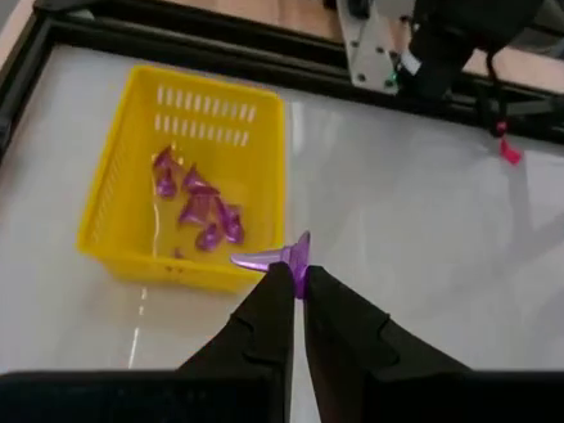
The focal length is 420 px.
Can you tell how far pixel <96, 207> is from the camera? Answer in cm. Format: JSON
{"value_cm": 23}
Which of pixel <545, 211> and pixel <81, 115> is at the front, depth-wise? Format: JSON
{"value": "pixel <81, 115>"}
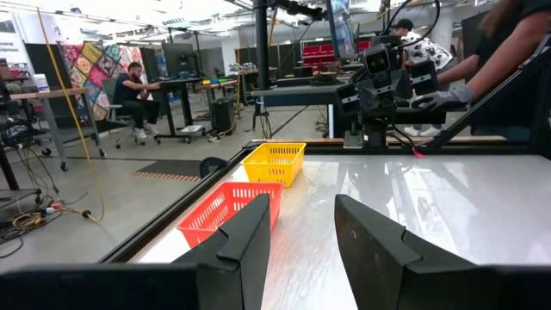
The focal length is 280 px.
Can you tell how far pixel <299, 117> is from the camera? Answer in cm. Format: JSON
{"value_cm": 485}
Which of pixel <259, 190> and pixel <122, 82> is at the front, depth-wise? Format: JSON
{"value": "pixel <259, 190>"}
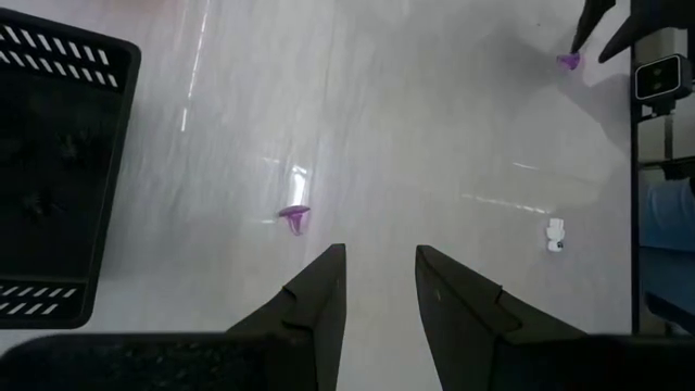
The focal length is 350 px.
Can you tell how far pixel <659, 205> is from the camera? Answer in cm. Format: JSON
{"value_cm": 41}
Which of pixel <478, 235> and pixel <595, 39> is at the front, depth-wise? Format: JSON
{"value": "pixel <478, 235>"}
